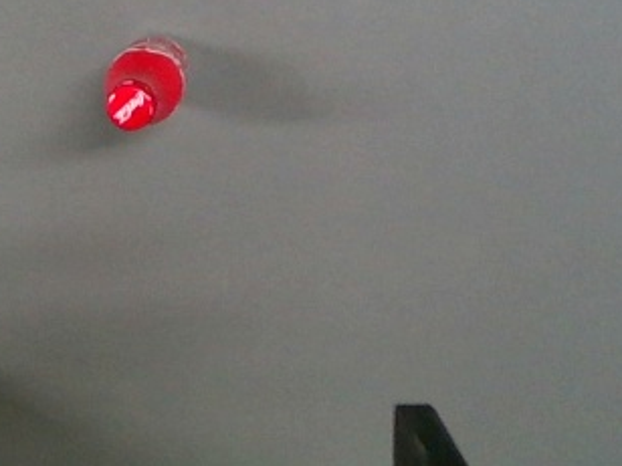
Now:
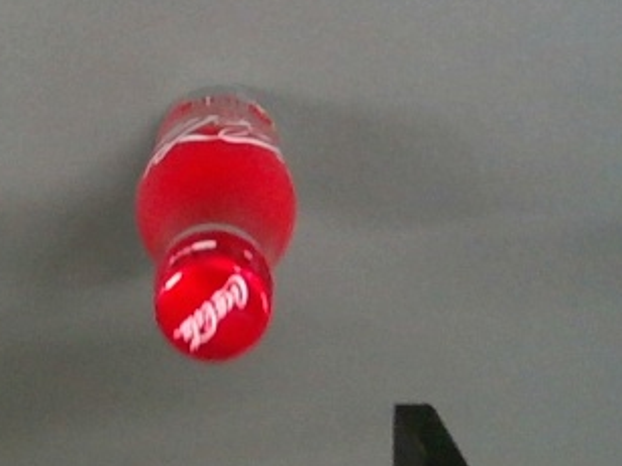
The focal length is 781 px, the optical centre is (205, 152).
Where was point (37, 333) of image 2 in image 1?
[46, 178]
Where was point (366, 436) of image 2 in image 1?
[240, 253]
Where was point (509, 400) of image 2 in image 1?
[326, 234]
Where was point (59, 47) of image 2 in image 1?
[68, 8]
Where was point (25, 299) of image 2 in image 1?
[40, 156]
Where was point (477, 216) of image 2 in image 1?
[307, 120]
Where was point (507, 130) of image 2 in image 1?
[324, 69]
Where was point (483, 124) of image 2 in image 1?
[310, 65]
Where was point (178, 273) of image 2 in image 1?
[116, 100]
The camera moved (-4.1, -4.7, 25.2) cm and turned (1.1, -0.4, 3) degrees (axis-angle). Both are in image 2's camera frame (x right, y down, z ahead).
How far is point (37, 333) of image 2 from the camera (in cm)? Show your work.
Match in image 1: (46, 178)
Lens distortion: small
Corrected for the turn = (46, 178) rotated by (-1.1, 0.4, -3) degrees = (53, 201)
Disparity in y = 201 - 333 = -132 px
Pixels from centre = 201 - 152 = 49 px
Depth = (focal length * move down - pixels from centre * move ahead) / disparity = (781 * (-4.7) - 49 * 25.2) / (-132) = (-3670.7 - 1234.8) / (-132) = -4905.5 / (-132) = 37.2 cm
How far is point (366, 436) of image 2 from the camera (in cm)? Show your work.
Match in image 1: (240, 253)
Lens distortion: small
Corrected for the turn = (240, 253) rotated by (-1.1, 0.4, -3) degrees = (251, 266)
Disparity in y = 266 - 436 = -170 px
Pixels from centre = 266 - 152 = 114 px
Depth = (focal length * move down - pixels from centre * move ahead) / disparity = (781 * (-4.7) - 114 * 25.2) / (-170) = (-3670.7 - 2872.8) / (-170) = -6543.5 / (-170) = 38.5 cm
